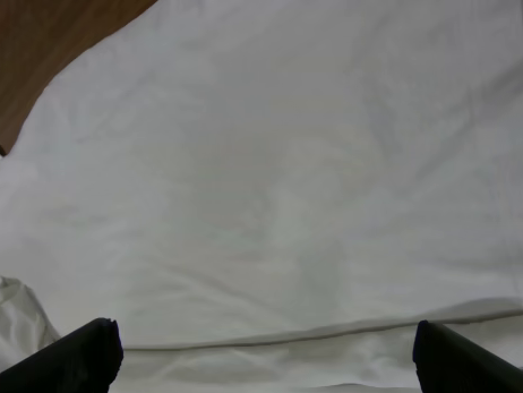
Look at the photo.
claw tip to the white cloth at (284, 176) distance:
14.7 centimetres
